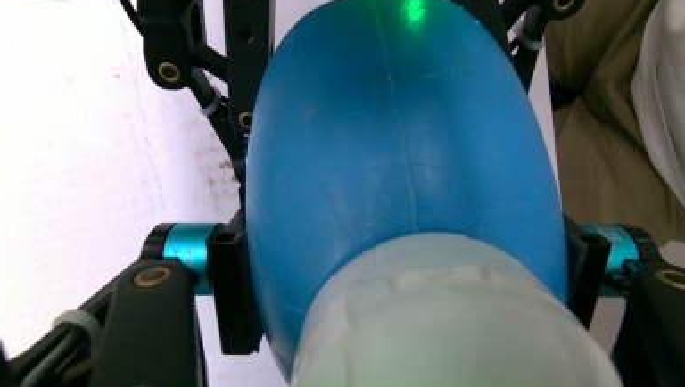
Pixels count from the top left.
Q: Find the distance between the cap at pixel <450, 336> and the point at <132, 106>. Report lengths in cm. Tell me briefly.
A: About 30.0 cm, straight-line.
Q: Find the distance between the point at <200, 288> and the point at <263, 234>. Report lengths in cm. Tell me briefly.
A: About 2.7 cm, straight-line.
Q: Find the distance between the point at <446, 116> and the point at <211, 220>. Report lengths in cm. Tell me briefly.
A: About 25.5 cm, straight-line.
